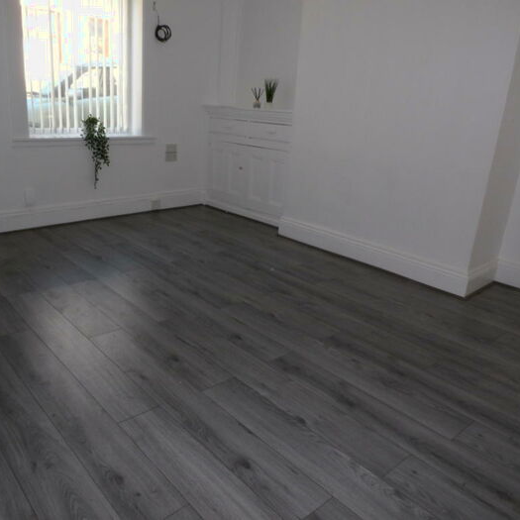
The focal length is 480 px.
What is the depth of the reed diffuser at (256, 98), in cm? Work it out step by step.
Opposite edges: (256, 86), (256, 108)
Physical size ~ 21.3 cm
Apparent size = 108 - 86 = 22 px
Distance from the camera = focal length * physical size / apparent size = 480 * 21.3 / 22 = 464.7 cm
